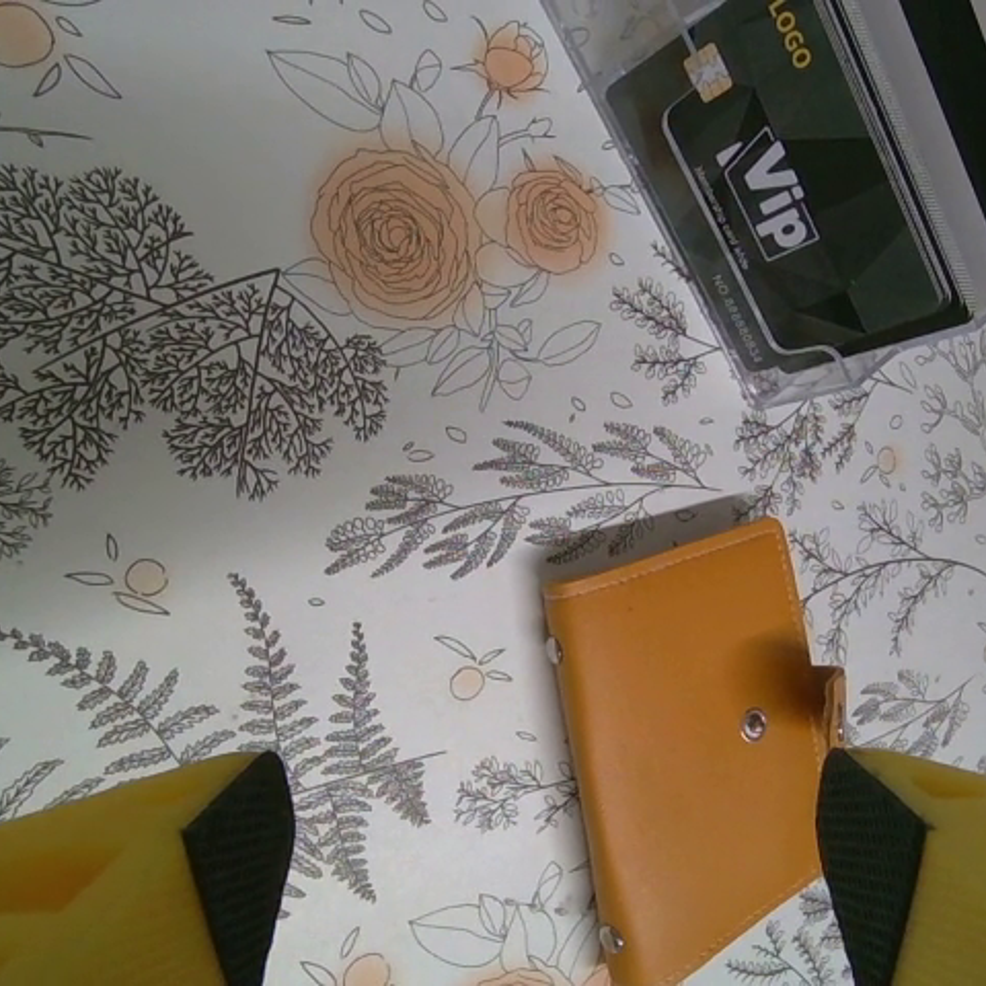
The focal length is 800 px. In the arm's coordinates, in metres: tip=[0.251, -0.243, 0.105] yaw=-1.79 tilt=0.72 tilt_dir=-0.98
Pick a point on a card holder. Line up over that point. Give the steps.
Card holder: at (703, 719)
Where the gripper would land: (334, 673)
Gap right in the image ≈ 0.091 m
Gap up in the image ≈ -0.019 m
Image right, in the arm's axes = (cos(yaw), sin(yaw)) = (cos(-1.79), sin(-1.79)) = (-0.217, -0.976)
Image up, in the arm's axes = (-sin(yaw), cos(yaw)) = (0.976, -0.217)
Move = gap right × image right + gap up × image up = 0.091 × (-0.217, -0.976) + (-0.019) × (0.976, -0.217) = (-0.038, -0.085) m
New position = tip + move = (0.251, -0.243) + (-0.038, -0.085) = (0.213, -0.328) m
Length of the move = √((-0.038)² + (-0.085)²) = 0.093 m
Lined up before moving (within 0.02 m)? 0.093 ≥ 0.02, so no
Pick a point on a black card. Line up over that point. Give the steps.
Black card: at (785, 196)
Where the gripper would land: (334, 673)
Gap right in the image ≈ 0.101 m
Gap up in the image ≈ 0.111 m
Image right, in the arm's axes = (cos(yaw), sin(yaw)) = (cos(-1.79), sin(-1.79)) = (-0.217, -0.976)
Image up, in the arm's axes = (-sin(yaw), cos(yaw)) = (0.976, -0.217)
Move = gap right × image right + gap up × image up = 0.101 × (-0.217, -0.976) + 0.111 × (0.976, -0.217) = (0.086, -0.123) m
New position = tip + move = (0.251, -0.243) + (0.086, -0.123) = (0.337, -0.366) m
Length of the move = √(0.086² + (-0.123)²) = 0.150 m
Lined up before moving (within 0.02 m)? 0.150 ≥ 0.02, so no
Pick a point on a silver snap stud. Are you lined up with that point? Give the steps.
Silver snap stud: at (752, 724)
Where the gripper would land: (334, 673)
Gap right in the image ≈ 0.108 m
Gap up in the image ≈ -0.022 m
Image right, in the arm's axes = (cos(yaw), sin(yaw)) = (cos(-1.79), sin(-1.79)) = (-0.217, -0.976)
Image up, in the arm's axes = (-sin(yaw), cos(yaw)) = (0.976, -0.217)
Move = gap right × image right + gap up × image up = 0.108 × (-0.217, -0.976) + (-0.022) × (0.976, -0.217) = (-0.045, -0.101) m
New position = tip + move = (0.251, -0.243) + (-0.045, -0.101) = (0.206, -0.344) m
Length of the move = √((-0.045)² + (-0.101)²) = 0.111 m
Lined up (within 0.02 m)? 0.111 ≥ 0.02, so no
